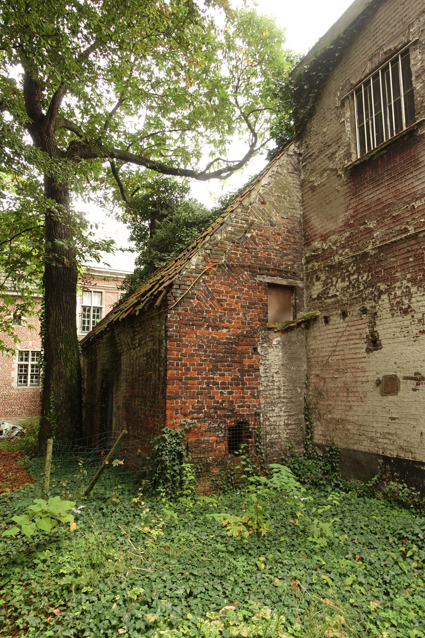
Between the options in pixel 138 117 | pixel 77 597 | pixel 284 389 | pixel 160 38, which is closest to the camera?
pixel 77 597

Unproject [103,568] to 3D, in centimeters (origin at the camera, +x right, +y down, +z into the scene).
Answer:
(-120, 274, 392)

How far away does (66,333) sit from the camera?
34.2 feet

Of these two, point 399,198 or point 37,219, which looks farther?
point 37,219

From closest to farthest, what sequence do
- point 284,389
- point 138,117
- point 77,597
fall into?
point 77,597
point 284,389
point 138,117

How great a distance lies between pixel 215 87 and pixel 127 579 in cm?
1463

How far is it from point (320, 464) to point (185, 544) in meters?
3.56

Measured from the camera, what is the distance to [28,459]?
32.7ft

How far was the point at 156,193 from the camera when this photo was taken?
12.9 m

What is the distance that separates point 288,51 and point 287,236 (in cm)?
1290

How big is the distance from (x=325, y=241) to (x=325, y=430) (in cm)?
396

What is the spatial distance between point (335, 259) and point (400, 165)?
2001mm

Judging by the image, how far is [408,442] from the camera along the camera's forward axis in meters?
5.62

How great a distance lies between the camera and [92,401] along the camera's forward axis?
40.0 ft

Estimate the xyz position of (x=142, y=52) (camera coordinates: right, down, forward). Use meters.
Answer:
(-1.92, -7.34, 9.81)

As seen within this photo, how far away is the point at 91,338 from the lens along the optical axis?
1227 cm

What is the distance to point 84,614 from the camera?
3.32m

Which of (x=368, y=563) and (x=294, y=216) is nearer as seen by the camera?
(x=368, y=563)

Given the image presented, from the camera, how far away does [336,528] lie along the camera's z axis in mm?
4996

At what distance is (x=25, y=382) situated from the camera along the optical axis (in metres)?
20.2

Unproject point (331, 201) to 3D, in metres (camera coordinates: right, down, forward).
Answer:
(2.53, -2.50, 7.60)

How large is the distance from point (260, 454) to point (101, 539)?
347 centimetres

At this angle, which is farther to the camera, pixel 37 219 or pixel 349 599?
pixel 37 219
